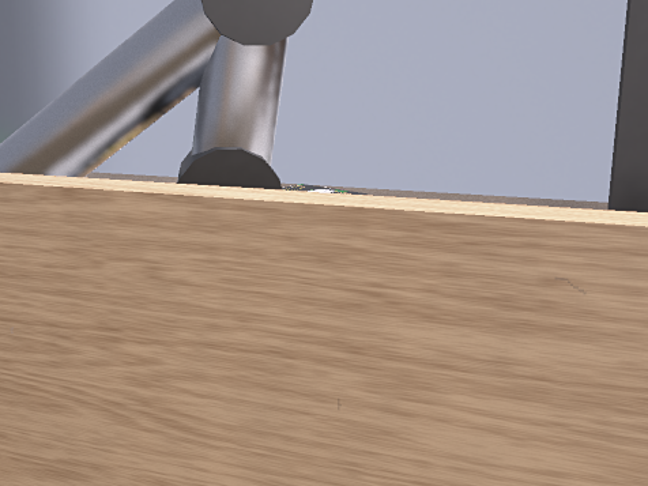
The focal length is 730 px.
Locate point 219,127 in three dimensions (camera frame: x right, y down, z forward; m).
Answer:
(-0.072, -0.080, 0.496)

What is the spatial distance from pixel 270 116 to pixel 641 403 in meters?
0.341

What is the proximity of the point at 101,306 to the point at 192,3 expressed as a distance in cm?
28.4

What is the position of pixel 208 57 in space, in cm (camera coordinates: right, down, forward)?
(-7.9, -12.7, 49.3)

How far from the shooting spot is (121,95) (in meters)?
0.494

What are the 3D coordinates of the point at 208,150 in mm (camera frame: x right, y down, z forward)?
(-80, -64, 498)

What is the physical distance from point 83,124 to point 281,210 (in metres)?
0.312

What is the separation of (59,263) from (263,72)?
0.860ft

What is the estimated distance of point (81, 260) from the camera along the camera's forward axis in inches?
10.45

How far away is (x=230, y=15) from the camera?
0.464 meters

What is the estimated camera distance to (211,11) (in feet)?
1.515

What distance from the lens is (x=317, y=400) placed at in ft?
0.826

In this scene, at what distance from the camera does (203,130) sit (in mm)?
503

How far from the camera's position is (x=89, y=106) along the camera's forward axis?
497 millimetres

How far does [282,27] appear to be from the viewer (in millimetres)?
472

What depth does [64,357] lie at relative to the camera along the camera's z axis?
0.278 metres
